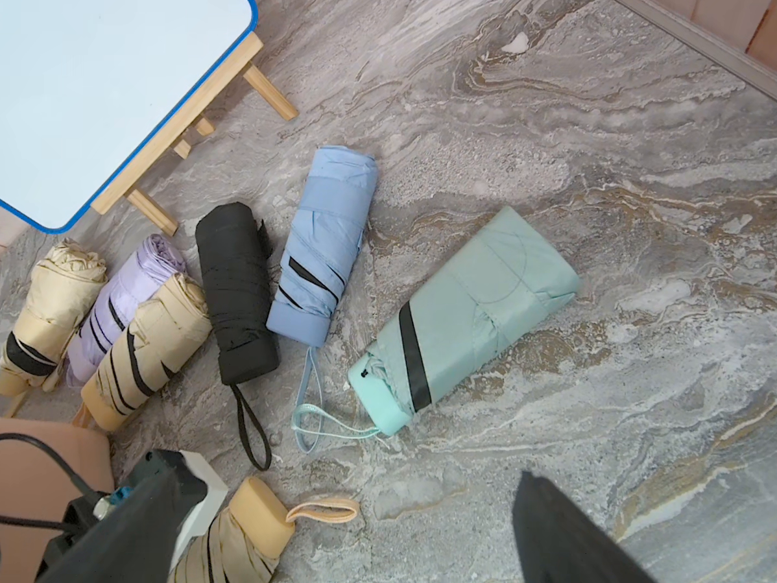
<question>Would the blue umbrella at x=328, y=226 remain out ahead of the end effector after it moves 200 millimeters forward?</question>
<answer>Yes.</answer>
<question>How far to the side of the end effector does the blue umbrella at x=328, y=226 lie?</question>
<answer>Left: 20 millimeters.</answer>
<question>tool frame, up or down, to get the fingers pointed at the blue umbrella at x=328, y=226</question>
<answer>Down.</answer>
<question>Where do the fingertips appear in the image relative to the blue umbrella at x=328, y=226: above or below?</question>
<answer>Below.</answer>
